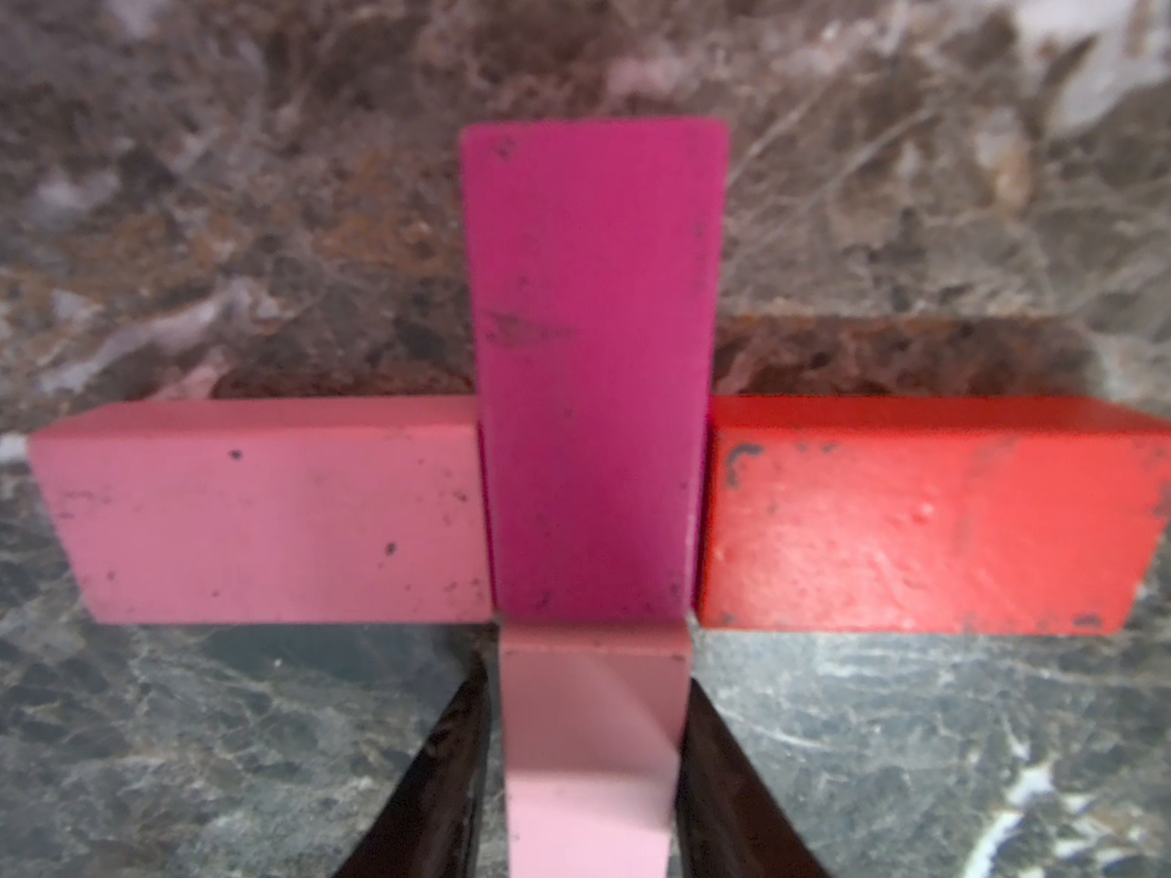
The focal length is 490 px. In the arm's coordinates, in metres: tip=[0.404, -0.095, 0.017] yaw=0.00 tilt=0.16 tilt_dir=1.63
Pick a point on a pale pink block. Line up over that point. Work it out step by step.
Pale pink block: at (592, 761)
Where the gripper would land: (575, 704)
Error right in the picture ≈ 0.003 m
Error up in the picture ≈ 0.006 m (as if seen from straight overhead; perspective puts the point's pixel below the landing spot)
Picture right, in the arm's axes = (cos(yaw), sin(yaw)) = (cos(0.00), sin(0.00)) = (1.000, 0.000)
Picture up, in the arm's axes = (-sin(yaw), cos(yaw)) = (0.000, 1.000)
Move = error right · picture right + error up · picture up = 0.003 · (1.000, 0.000) + 0.006 · (0.000, 1.000) = (0.003, 0.006) m
New position = tip + move = (0.404, -0.095) + (0.003, 0.006) = (0.407, -0.089) m
Length of the move = √(0.003² + 0.006²) = 0.007 m
Lined up to begin with (within 0.02 m)? 0.007 < 0.02, so yes
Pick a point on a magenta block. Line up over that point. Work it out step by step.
Magenta block: at (592, 366)
Where the gripper would land: (575, 704)
Error right in the picture ≈ 0.002 m
Error up in the picture ≈ 0.066 m
Picture right, in the arm's axes = (cos(yaw), sin(yaw)) = (cos(0.00), sin(0.00)) = (1.000, 0.000)
Picture up, in the arm's axes = (-sin(yaw), cos(yaw)) = (0.000, 1.000)
Move = error right · picture right + error up · picture up = 0.002 · (1.000, 0.000) + 0.066 · (0.000, 1.000) = (0.002, 0.066) m
New position = tip + move = (0.404, -0.095) + (0.002, 0.066) = (0.406, -0.029) m
Length of the move = √(0.002² + 0.066²) = 0.066 m
Lined up to begin with (within 0.02 m)? 0.066 ≥ 0.02, so no
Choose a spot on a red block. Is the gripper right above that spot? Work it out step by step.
Red block: at (934, 524)
Where the gripper would land: (575, 704)
Error right in the picture ≈ 0.048 m
Error up in the picture ≈ 0.045 m
Picture right, in the arm's axes = (cos(yaw), sin(yaw)) = (cos(0.00), sin(0.00)) = (1.000, 0.000)
Picture up, in the arm's axes = (-sin(yaw), cos(yaw)) = (0.000, 1.000)
Move = error right · picture right + error up · picture up = 0.048 · (1.000, 0.000) + 0.045 · (0.000, 1.000) = (0.048, 0.045) m
New position = tip + move = (0.404, -0.095) + (0.048, 0.045) = (0.452, -0.050) m
Length of the move = √(0.048² + 0.045²) = 0.066 m
Lined up (within 0.02 m)? 0.066 ≥ 0.02, so no
